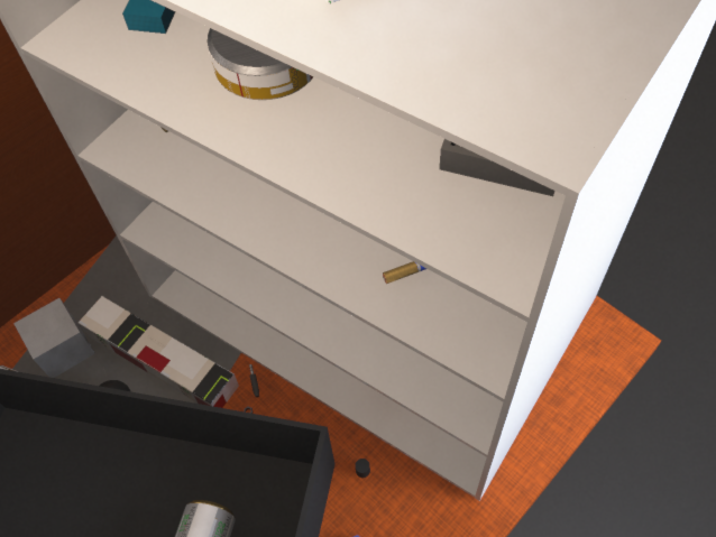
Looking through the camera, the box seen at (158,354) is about 94cm away.
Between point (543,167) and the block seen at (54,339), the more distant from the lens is the block seen at (54,339).
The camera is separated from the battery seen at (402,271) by 68cm.
